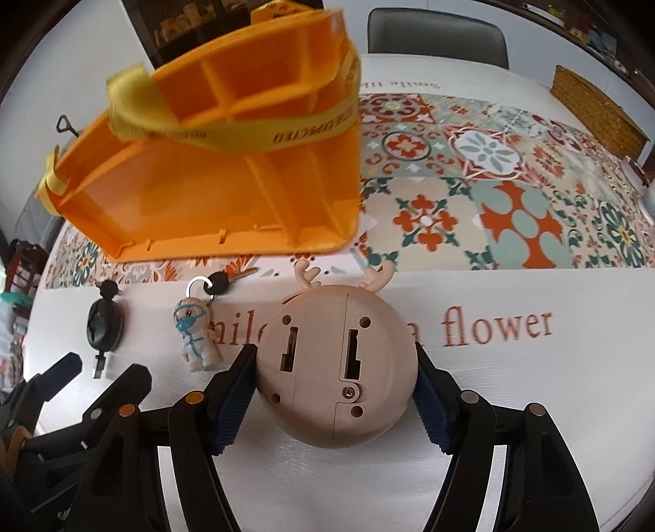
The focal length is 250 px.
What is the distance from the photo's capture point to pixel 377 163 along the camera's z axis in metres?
0.213

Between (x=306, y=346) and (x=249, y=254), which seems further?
(x=249, y=254)

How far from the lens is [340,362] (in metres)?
0.089

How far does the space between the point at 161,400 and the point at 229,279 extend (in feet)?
0.374

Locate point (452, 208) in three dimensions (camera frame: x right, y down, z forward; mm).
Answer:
(97, -59, 179)

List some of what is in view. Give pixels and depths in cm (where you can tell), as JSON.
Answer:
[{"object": "floral patterned cloth", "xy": [511, 184], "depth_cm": 18.1}, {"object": "wicker box", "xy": [593, 110]}, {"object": "grey chair", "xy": [438, 37]}, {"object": "tray", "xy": [204, 184], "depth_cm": 13.0}]

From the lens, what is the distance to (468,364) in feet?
0.428

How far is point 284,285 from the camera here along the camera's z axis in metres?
0.173

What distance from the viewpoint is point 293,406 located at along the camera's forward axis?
8.8 cm

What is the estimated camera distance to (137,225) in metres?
0.171

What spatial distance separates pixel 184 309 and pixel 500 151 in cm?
33.2

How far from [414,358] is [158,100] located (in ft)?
0.472

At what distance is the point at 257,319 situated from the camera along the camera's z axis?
0.165 metres

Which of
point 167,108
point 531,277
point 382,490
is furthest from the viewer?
point 531,277

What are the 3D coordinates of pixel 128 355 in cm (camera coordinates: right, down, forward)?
(-18.7, 6.7, 16.9)

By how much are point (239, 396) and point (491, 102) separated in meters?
0.463

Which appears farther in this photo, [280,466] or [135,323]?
[135,323]

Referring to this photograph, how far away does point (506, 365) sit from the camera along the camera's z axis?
12.4 cm
